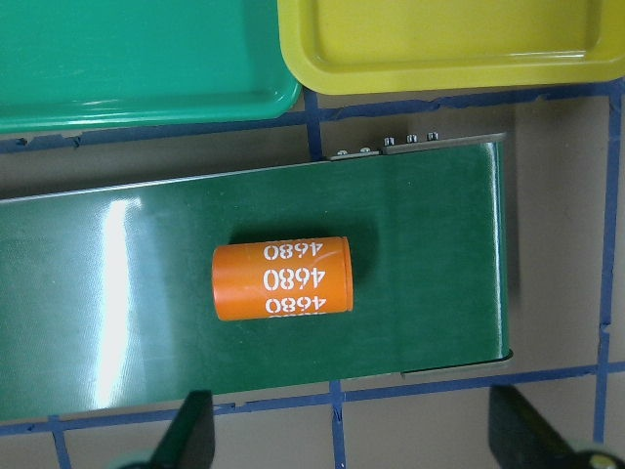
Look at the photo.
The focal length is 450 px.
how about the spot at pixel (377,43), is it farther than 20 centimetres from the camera Yes
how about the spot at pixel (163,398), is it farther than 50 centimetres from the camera No
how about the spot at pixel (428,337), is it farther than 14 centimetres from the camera Yes
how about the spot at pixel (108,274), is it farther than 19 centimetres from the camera Yes
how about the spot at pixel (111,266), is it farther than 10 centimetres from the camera Yes
